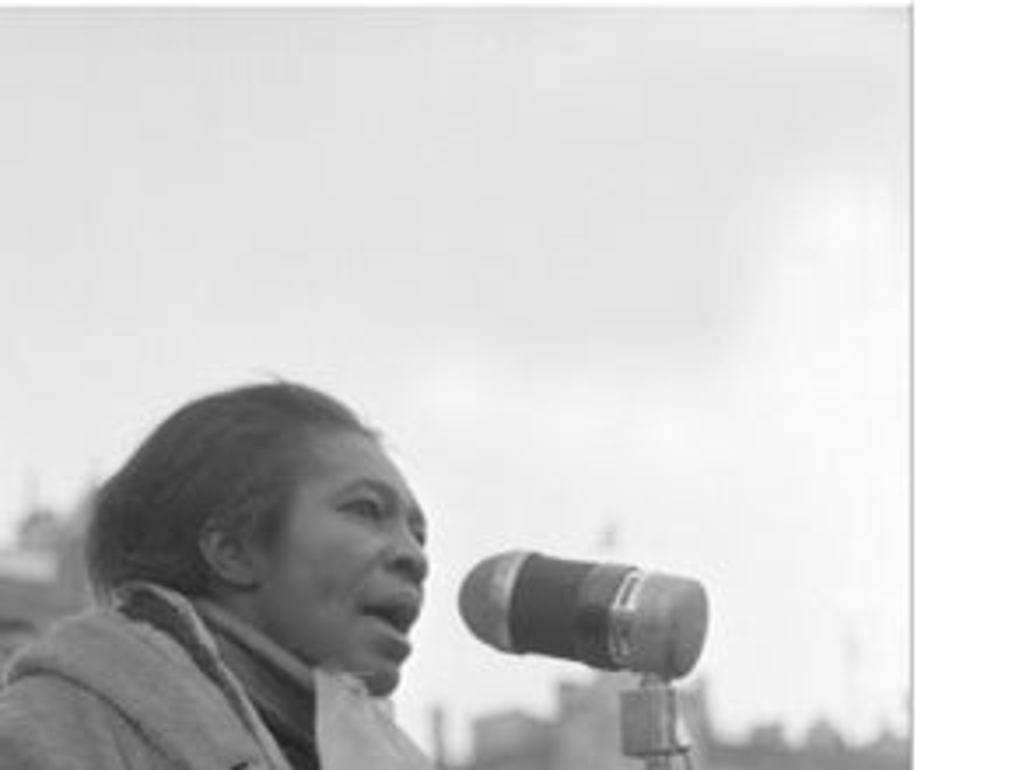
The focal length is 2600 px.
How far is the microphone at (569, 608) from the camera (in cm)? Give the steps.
Edge pixels: (458, 592), (708, 633)
True span across the line of sight: about 20.7 cm
Span in the image = sqrt((708 - 458)^2 + (633 - 592)^2) = 253 px
Distance from the camera = focal length * true span / span in the image = 2600 * 20.7 / 253 = 212.7 cm
